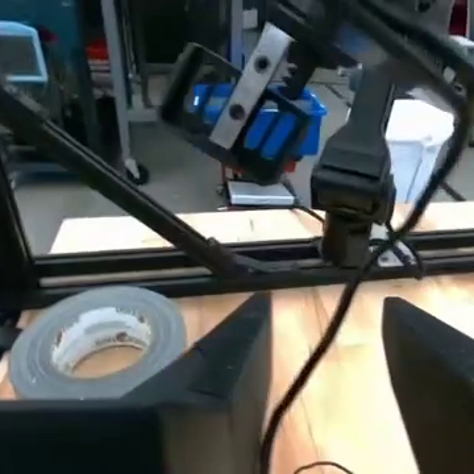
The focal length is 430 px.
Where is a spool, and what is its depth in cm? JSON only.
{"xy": [113, 317], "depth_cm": 38.4}
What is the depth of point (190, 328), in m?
0.43
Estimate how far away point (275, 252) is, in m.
0.53
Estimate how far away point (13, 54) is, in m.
1.76
